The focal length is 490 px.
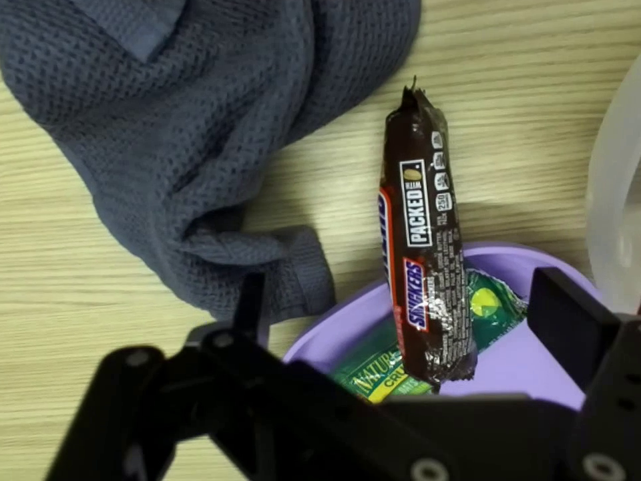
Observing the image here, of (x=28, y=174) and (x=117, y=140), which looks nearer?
(x=117, y=140)

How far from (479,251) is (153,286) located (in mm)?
187

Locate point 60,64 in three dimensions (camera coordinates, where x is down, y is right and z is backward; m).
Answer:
(-0.074, -0.109, -0.202)

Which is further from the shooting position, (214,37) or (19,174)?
(19,174)

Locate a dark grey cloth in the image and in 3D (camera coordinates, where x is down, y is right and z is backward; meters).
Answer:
(196, 121), at (-0.047, -0.049, -0.193)

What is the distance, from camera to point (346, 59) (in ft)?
0.66

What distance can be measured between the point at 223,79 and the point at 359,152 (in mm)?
82

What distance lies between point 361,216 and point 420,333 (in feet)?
0.22

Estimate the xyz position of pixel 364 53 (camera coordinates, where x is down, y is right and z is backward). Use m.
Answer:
(-0.078, 0.018, -0.205)

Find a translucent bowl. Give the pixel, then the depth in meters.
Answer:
(613, 168), 0.182 meters

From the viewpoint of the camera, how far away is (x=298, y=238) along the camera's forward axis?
0.26 m

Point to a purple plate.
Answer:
(543, 363)

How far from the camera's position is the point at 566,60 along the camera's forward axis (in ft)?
0.73

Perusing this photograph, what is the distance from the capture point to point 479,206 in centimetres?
25.5

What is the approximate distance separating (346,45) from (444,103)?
62 mm

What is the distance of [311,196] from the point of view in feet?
0.86

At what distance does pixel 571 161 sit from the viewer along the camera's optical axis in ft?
0.79

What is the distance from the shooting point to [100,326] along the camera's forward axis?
1.013 ft

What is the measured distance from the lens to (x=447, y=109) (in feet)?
0.78

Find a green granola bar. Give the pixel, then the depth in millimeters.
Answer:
[487, 307], 253 millimeters

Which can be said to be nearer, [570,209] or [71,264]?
[570,209]
